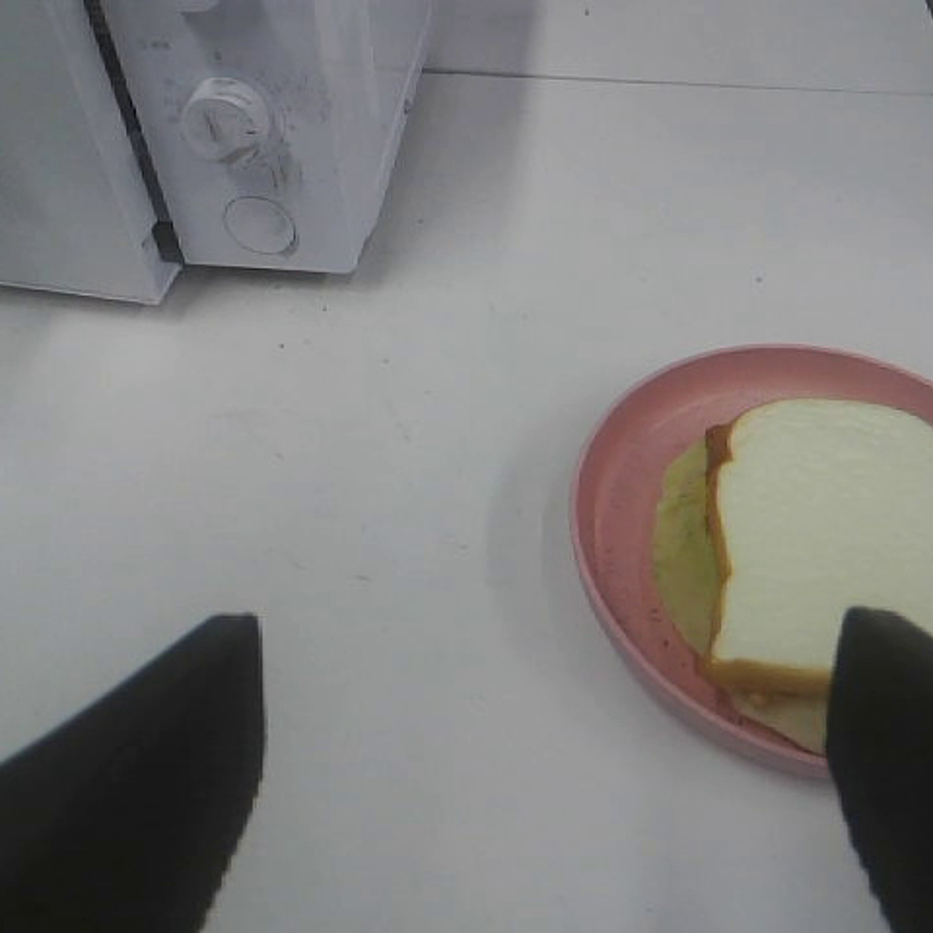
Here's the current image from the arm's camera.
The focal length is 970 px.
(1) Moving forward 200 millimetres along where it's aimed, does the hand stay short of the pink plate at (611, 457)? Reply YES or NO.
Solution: YES.
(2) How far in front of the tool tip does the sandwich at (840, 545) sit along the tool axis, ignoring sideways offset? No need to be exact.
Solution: About 0.23 metres.
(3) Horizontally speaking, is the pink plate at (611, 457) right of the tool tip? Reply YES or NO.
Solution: YES.
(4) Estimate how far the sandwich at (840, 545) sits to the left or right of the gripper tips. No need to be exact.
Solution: Right by 0.12 metres.
